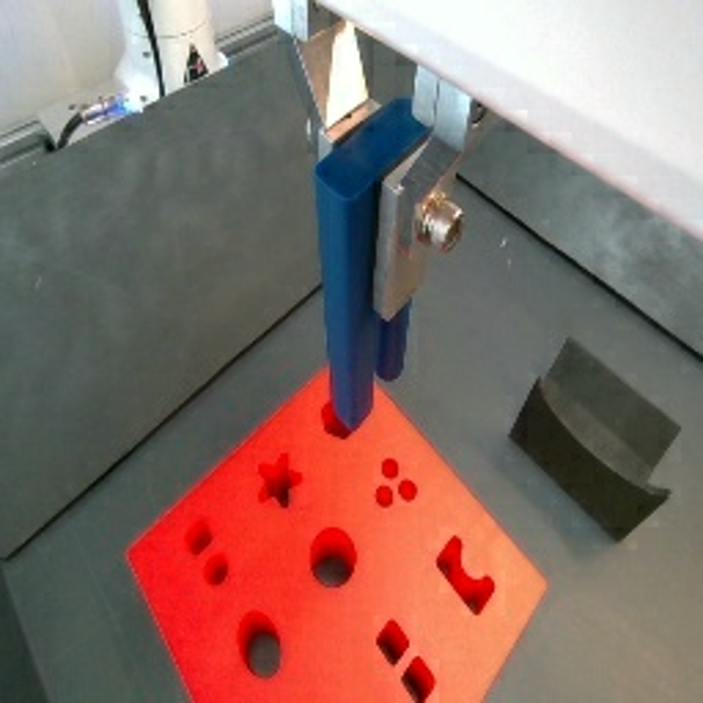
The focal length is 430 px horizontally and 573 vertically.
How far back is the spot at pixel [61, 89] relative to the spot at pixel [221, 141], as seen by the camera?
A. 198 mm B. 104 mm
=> A
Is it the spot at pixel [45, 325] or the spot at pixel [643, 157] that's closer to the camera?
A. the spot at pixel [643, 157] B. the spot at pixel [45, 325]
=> A
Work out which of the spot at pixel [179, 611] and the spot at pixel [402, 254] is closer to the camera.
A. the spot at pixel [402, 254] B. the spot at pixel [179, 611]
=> A
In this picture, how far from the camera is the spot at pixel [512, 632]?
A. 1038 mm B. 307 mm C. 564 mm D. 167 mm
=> B
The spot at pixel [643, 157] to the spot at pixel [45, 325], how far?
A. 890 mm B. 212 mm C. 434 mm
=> C
